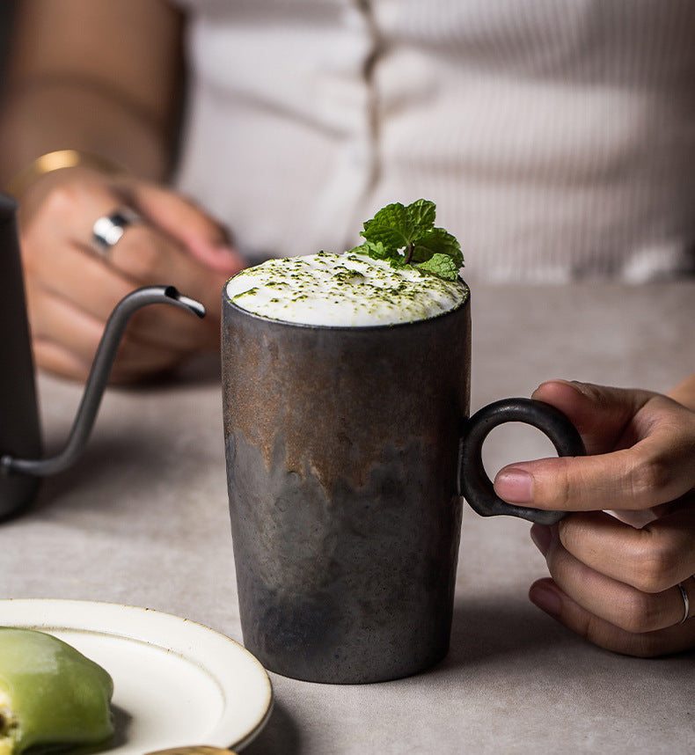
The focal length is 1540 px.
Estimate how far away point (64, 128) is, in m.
0.95
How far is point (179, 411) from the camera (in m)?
0.72
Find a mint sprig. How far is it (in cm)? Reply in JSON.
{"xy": [412, 239], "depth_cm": 50.0}
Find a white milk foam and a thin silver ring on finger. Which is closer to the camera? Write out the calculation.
White milk foam: pixel (342, 290), depth ≈ 46.3 cm
Thin silver ring on finger: pixel (112, 229), depth ≈ 75.3 cm
Comparison: 46.3 < 75.3
Closer to the camera: white milk foam
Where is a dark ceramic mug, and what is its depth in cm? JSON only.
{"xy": [356, 487], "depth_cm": 46.0}
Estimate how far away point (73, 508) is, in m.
0.62
